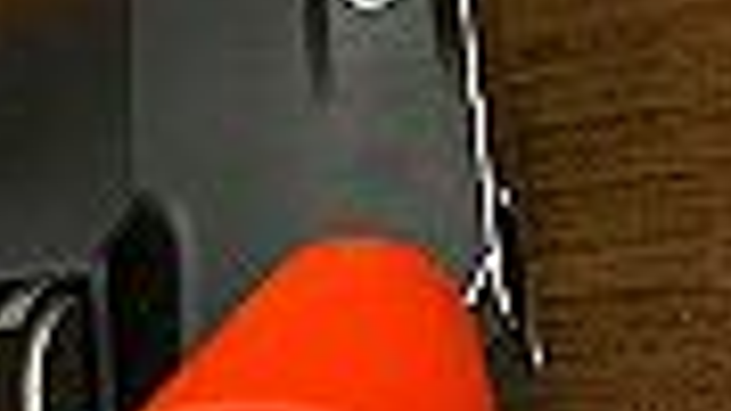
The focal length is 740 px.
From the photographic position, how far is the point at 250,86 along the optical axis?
1.591ft

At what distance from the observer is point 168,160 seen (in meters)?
0.485

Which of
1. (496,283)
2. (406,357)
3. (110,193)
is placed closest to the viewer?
(406,357)

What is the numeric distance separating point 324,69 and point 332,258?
25.4cm

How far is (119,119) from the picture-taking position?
54.7 centimetres

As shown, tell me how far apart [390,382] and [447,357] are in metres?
0.029

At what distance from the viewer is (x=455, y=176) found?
44.3cm

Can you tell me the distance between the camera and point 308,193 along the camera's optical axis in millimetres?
459

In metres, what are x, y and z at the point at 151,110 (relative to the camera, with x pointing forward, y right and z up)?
(0.498, -0.141, 0.062)

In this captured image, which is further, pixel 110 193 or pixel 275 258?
pixel 110 193

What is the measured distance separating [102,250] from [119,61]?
7.50 inches

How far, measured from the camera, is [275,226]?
0.458 metres

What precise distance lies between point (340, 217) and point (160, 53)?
175 millimetres

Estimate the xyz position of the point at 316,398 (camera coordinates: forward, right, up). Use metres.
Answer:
(0.122, -0.008, -0.032)

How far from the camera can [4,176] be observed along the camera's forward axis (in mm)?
557

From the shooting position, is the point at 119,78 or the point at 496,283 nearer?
the point at 496,283

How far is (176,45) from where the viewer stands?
507mm

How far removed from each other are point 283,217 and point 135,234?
0.299ft

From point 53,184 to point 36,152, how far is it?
3.4 cm

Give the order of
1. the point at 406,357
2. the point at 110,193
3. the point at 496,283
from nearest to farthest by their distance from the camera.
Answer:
1. the point at 406,357
2. the point at 496,283
3. the point at 110,193

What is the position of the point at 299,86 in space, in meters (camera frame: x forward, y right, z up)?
(0.477, -0.041, 0.076)

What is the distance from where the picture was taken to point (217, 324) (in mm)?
449
